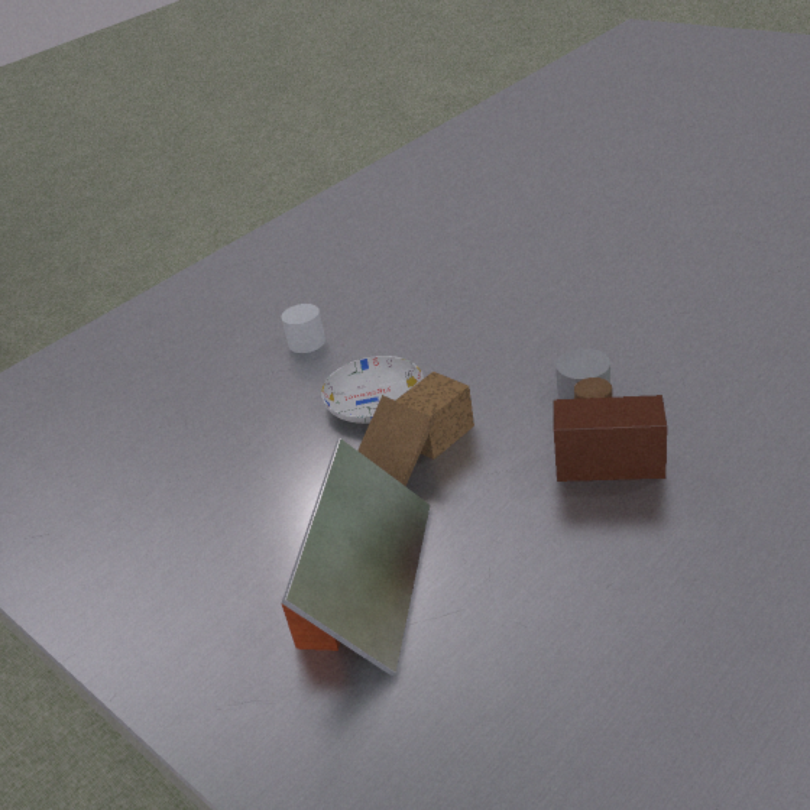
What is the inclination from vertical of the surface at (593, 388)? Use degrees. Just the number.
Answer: 90
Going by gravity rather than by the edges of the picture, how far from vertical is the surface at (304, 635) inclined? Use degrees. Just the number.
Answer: 0
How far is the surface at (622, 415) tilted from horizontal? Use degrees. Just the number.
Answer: 0
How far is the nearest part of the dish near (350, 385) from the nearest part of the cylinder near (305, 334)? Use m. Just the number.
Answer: 0.076
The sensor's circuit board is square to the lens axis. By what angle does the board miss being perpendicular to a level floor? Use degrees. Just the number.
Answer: 36
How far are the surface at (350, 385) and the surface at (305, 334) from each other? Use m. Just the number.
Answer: 0.095
